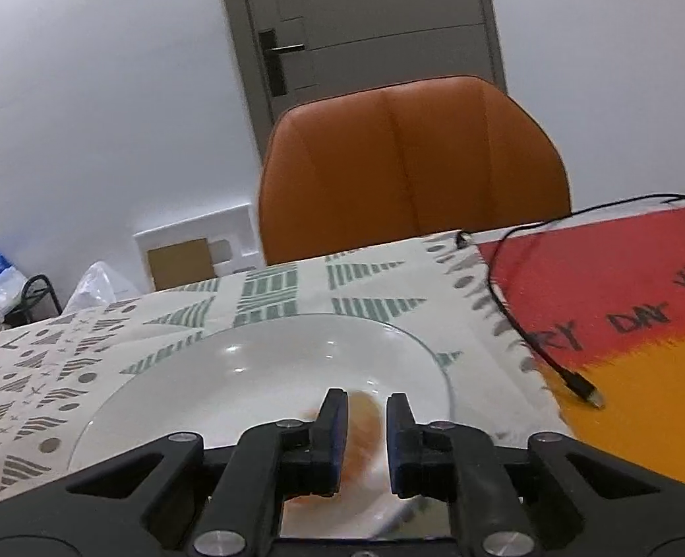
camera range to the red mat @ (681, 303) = 0.306 m.
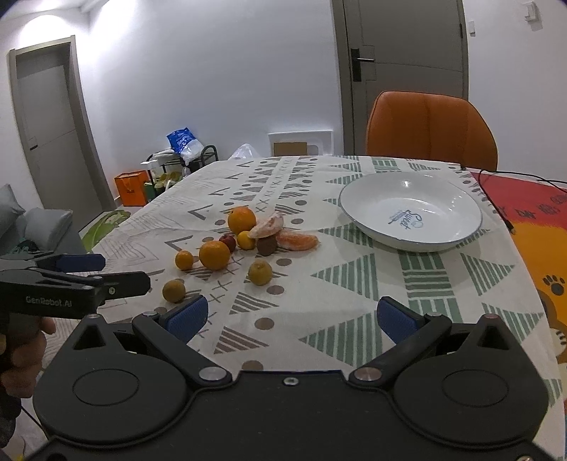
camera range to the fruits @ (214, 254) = 0.306 m.
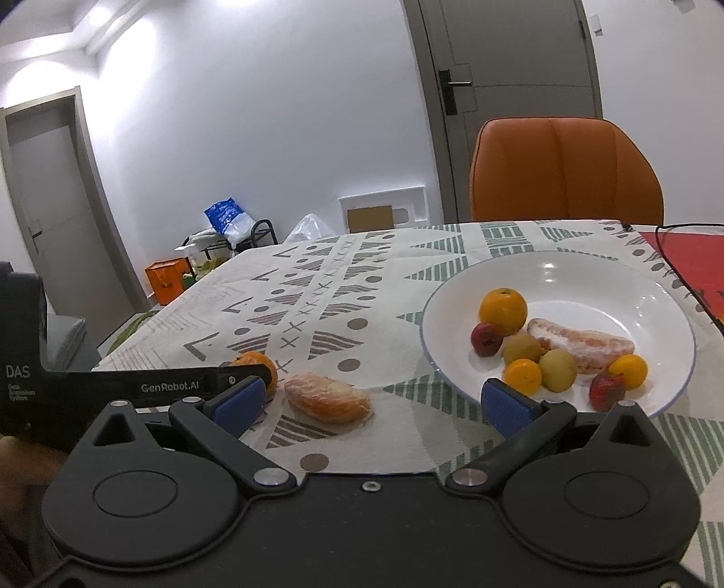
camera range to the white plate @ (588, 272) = 0.258 m.
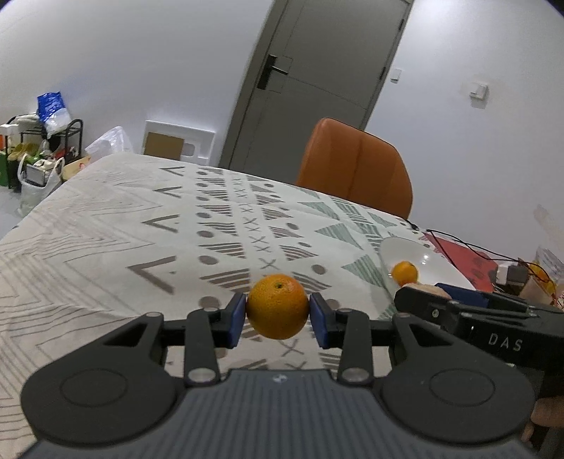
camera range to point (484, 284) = 0.496 m.
